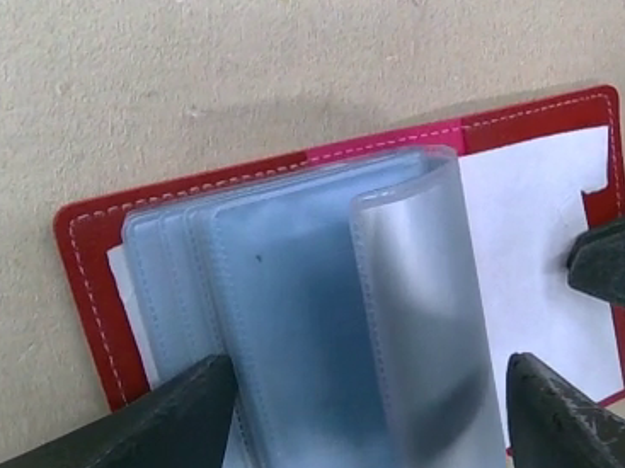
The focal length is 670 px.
<question>In a left-to-right scan of the image, is the wallet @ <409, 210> met before or after the midpoint?</question>
<answer>after</answer>
<question>When adding a border on one side to centre the wallet, which side gets the border, right or left?</question>
<answer>right</answer>
<question>Is the strip of image to the left of the red cover @ <87, 225> narrower than the strip to its right?</question>
<answer>yes</answer>
